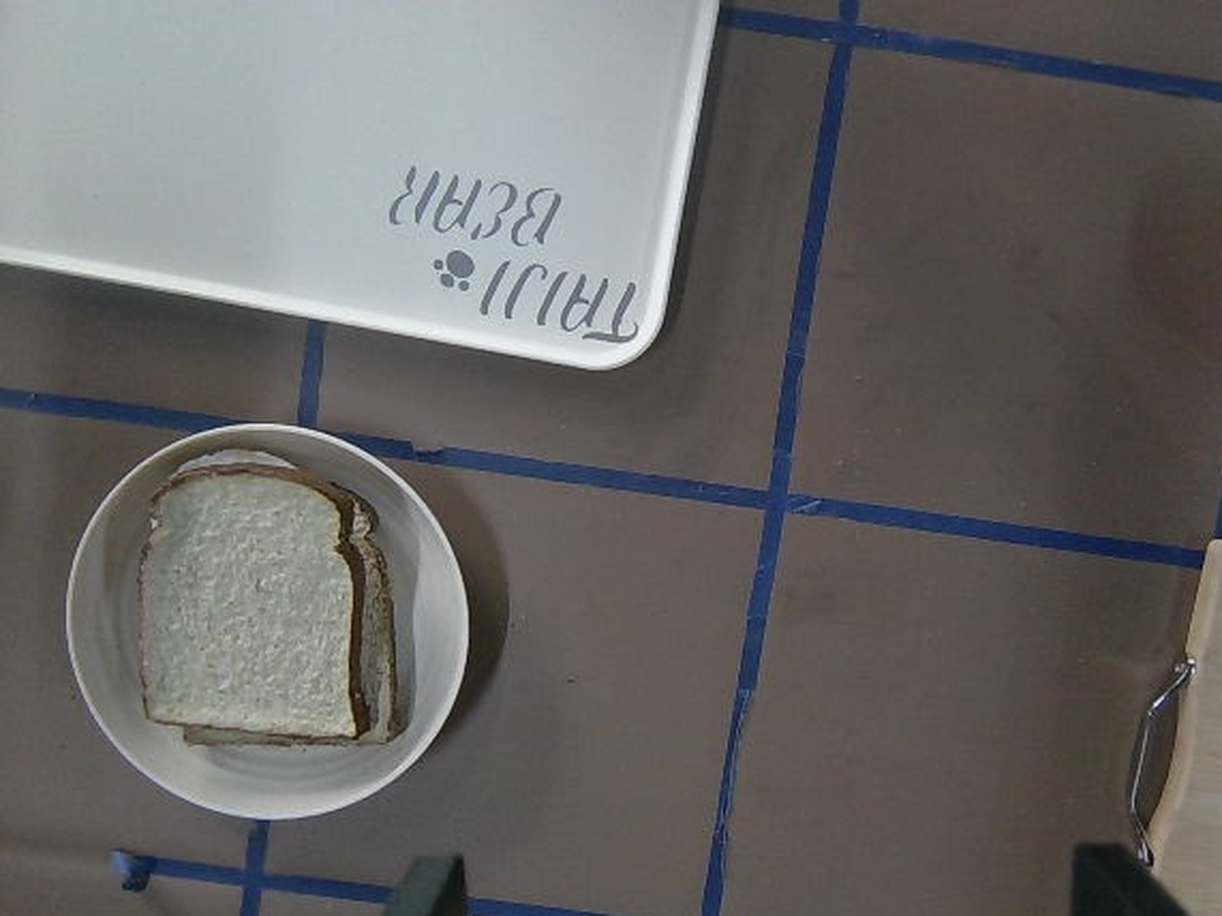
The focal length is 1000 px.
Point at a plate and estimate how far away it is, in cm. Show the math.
Location: (264, 782)
Edge pixels: (67, 621), (467, 621)
Span in the image = 467 - 67 = 400 px
Physical span: about 19.7 cm
Depth = focal length * physical span / span in the image = 1000 * 19.7 / 400 = 49.2 cm
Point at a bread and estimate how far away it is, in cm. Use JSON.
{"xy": [264, 583], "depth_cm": 46.9}
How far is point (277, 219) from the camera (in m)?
0.496
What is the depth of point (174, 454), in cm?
48.4
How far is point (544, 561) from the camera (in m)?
0.515
